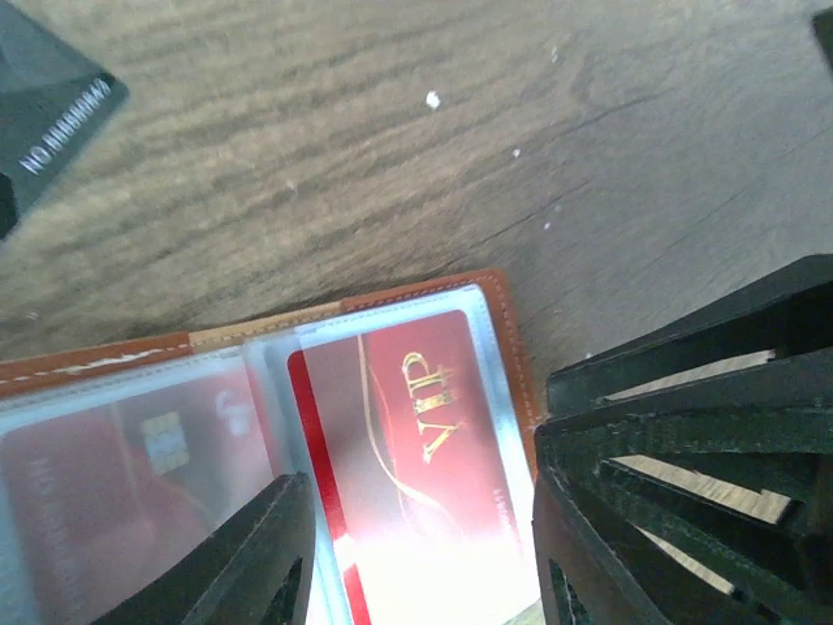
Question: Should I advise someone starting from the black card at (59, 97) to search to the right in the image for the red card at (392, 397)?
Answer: yes

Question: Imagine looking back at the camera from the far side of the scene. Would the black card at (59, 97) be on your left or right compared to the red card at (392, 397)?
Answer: right

